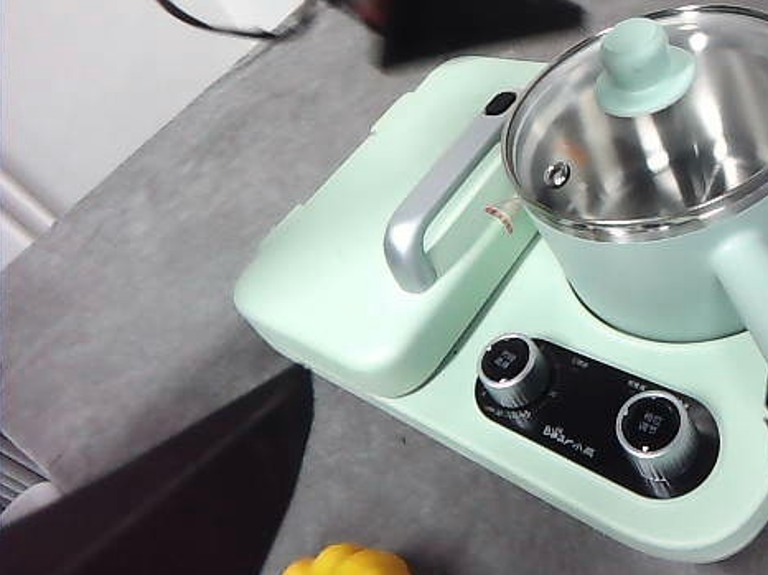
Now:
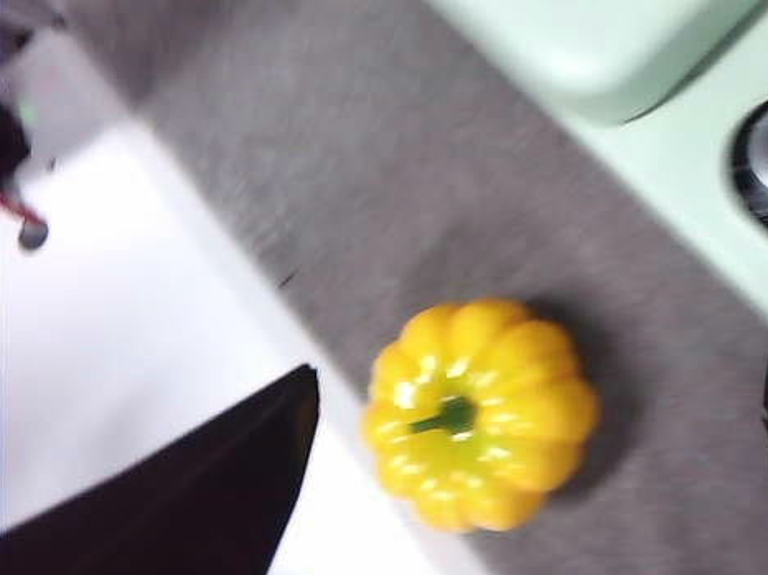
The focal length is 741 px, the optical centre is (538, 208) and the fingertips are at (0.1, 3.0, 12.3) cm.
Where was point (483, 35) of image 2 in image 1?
[320, 356]
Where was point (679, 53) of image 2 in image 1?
[435, 335]
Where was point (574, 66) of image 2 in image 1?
[371, 356]
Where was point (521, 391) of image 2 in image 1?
out of view
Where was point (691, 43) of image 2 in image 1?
[441, 328]
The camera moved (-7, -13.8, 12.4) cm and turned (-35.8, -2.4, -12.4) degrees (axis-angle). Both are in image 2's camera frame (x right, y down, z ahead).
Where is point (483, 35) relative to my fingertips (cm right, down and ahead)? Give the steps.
Same point in image 1: (320, 356)
Lens distortion: small
Without the rotation = (320, 356) rotated by (35.8, 2.4, 12.4) degrees = (360, -179)
Parallax in y = -179 − 35 = -214 px
Pixels from centre = -179 − 208 = -387 px
Depth = (focal length × move down − pixels from centre × move ahead) / parallax = (741 × (-13.8) − (-387) × 12.4) / (-214) = (-10225.8 − (-4798.8)) / (-214) = -5427 / (-214) = 25.4 cm
Right of the camera = (x − centre x) × depth / focal length = (483 − 538) × 25.4 / 741 = -1.9 cm
Down from the camera = (y − centre y) × depth / focal length = (35 − 208) × 25.4 / 741 = -5.9 cm
From the fingertips = (right, down, depth) − fingertips = (-1.9, -5.9, 25.4) − (0.1, 3.0, 12.3) = (-2.0, -8.9, 13.1) cm
Is that point where the fingertips would close? no
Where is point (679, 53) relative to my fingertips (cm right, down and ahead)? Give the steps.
Same point in image 1: (435, 335)
Lens distortion: small
Without the rotation = (435, 335) rotated by (35.8, 2.4, 12.4) degrees = (486, -176)
Parallax in y = -176 − 53 = -229 px
Pixels from centre = -176 − 208 = -384 px
Depth = (focal length × move down − pixels from centre × move ahead) / parallax = (741 × (-13.8) − (-384) × 12.4) / (-229) = (-10225.8 − (-4761.6)) / (-229) = -5464.2 / (-229) = 23.9 cm
Right of the camera = (x − centre x) × depth / focal length = (679 − 538) × 23.9 / 741 = 4.5 cm
Down from the camera = (y − centre y) × depth / focal length = (53 − 208) × 23.9 / 741 = -5.0 cm
From the fingertips = (right, down, depth) − fingertips = (4.5, -5.0, 23.9) − (0.1, 3.0, 12.3) = (4.4, -8.0, 11.6) cm
Is that point where the fingertips would close? no
